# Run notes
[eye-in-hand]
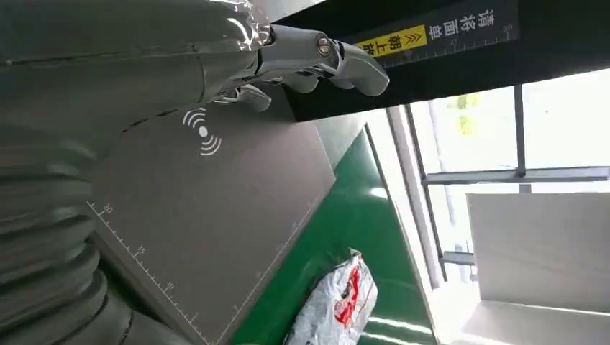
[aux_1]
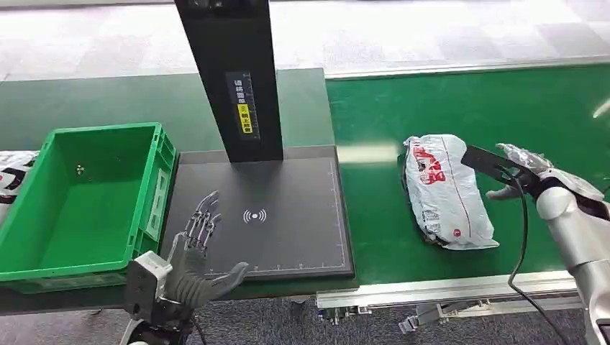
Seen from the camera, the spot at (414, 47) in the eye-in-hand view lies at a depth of 346 mm.
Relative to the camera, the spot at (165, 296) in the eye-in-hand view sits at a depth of 294 mm.
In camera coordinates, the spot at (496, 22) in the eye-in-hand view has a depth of 300 mm.
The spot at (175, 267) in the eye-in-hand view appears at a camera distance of 304 mm.
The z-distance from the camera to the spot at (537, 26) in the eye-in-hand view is 287 mm.
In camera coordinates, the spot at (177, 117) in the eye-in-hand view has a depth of 323 mm.
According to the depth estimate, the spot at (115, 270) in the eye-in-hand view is 265 mm from the camera.
